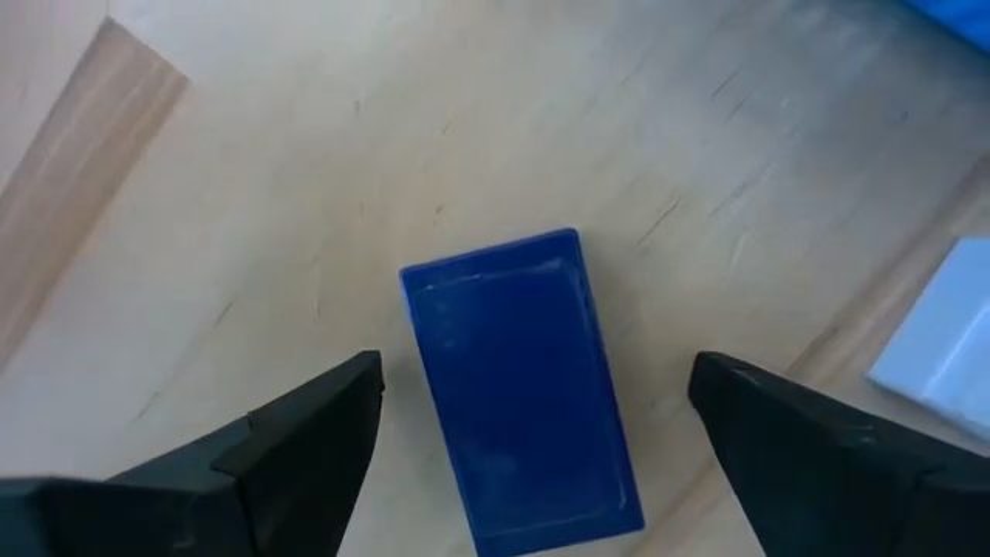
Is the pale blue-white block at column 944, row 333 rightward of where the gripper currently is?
Yes
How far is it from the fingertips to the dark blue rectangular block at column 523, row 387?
1.9cm
